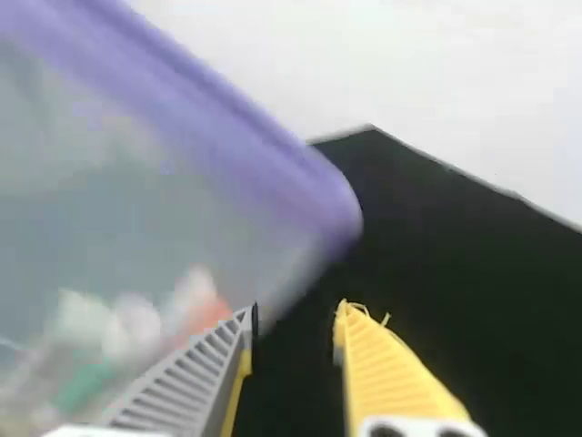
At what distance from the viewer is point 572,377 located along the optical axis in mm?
339

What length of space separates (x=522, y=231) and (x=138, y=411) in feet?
1.760

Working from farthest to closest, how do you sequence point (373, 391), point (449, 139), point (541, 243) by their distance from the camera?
point (449, 139) > point (541, 243) > point (373, 391)

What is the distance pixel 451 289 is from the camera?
0.410m

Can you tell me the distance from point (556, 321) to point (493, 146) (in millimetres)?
347

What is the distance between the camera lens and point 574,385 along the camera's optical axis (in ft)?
1.092

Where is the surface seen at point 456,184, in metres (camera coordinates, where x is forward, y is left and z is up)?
(0.590, -0.249, 0.041)

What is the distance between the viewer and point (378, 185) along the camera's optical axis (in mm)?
560

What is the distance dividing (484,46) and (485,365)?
480 millimetres

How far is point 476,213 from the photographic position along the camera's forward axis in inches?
20.93

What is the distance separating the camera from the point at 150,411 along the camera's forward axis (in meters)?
0.079

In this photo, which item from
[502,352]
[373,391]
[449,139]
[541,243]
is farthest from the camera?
[449,139]

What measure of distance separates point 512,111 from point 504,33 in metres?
0.112

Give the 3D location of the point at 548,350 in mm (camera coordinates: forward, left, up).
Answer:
(360, -233, -120)

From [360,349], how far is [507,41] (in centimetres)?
63.8

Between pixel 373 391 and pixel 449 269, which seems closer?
pixel 373 391

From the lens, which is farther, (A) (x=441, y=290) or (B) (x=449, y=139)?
(B) (x=449, y=139)

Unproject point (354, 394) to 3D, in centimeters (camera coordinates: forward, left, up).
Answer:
(8.6, -1.5, -3.7)

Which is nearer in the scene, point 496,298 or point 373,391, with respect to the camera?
point 373,391

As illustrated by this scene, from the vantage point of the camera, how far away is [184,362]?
0.098m

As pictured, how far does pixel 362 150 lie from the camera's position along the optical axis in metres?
0.644

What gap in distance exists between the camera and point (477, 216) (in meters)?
0.525

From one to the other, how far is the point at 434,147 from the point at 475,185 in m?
0.149
